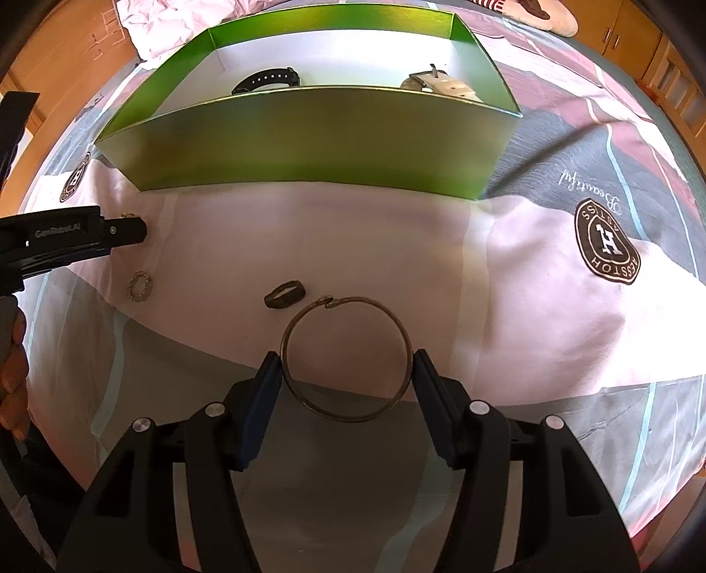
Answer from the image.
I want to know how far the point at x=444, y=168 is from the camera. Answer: Its depth is about 134 mm.
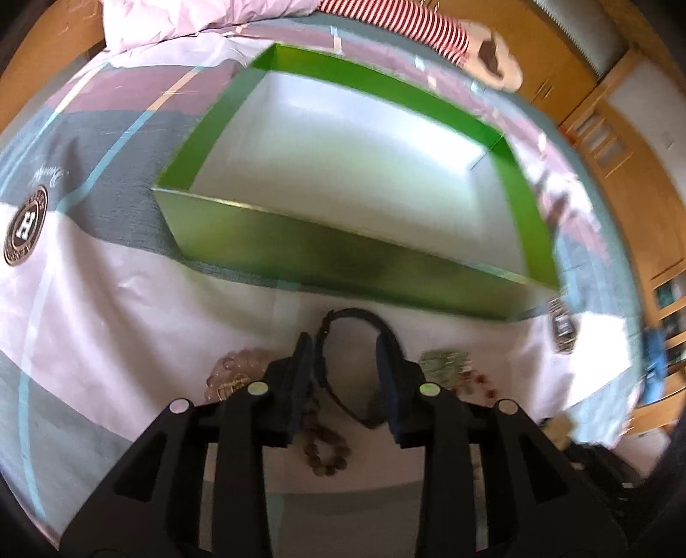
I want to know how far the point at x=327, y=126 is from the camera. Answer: Its depth is about 241 mm.
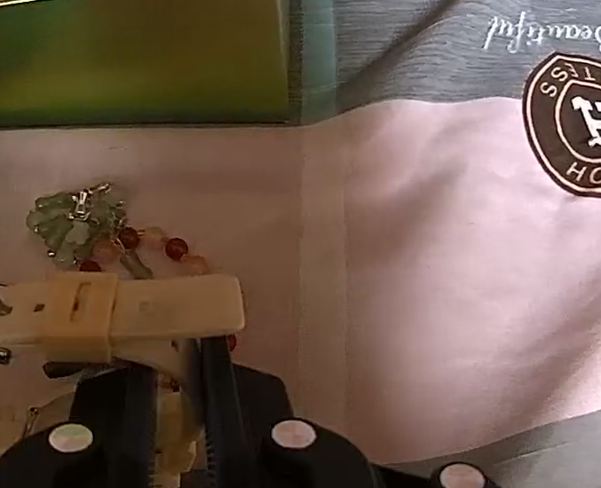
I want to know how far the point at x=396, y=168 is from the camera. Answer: Its depth is about 202 mm.
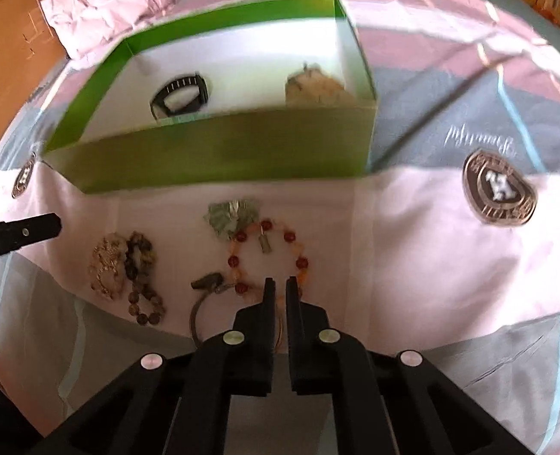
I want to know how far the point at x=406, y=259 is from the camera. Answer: Its depth is about 159 mm.
